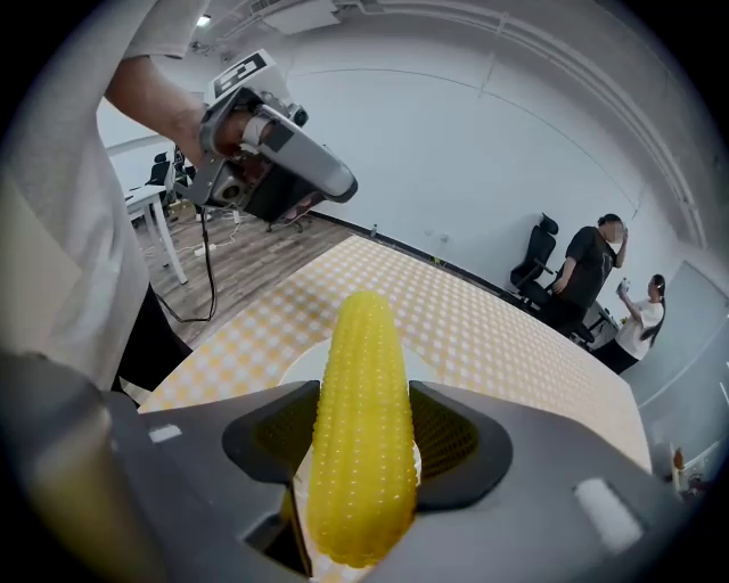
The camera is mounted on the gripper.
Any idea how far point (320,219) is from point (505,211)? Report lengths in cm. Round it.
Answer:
238cm
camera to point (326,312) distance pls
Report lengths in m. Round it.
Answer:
0.22m
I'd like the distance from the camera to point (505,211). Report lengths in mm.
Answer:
1482mm
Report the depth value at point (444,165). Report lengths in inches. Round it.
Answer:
60in
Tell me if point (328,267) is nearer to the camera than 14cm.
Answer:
No
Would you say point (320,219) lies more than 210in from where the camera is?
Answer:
No
